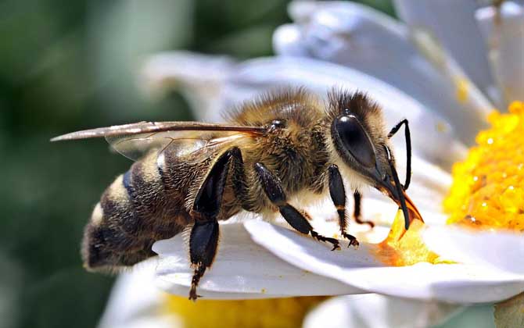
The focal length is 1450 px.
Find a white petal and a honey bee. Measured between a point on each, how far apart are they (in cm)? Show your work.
White petal: pixel (296, 75), depth ≈ 6.8 cm
Honey bee: pixel (239, 173), depth ≈ 5.5 cm
Difference across the image ≈ 0.5 cm
Depth difference = 6.8 − 5.5 = 1.3 cm
Straight-line distance = √(difference across the image² + depth difference²) = √(0.5² + 1.3²) = 1.4 cm
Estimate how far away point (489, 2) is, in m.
0.066
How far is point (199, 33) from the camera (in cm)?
9.2
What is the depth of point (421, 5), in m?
0.068
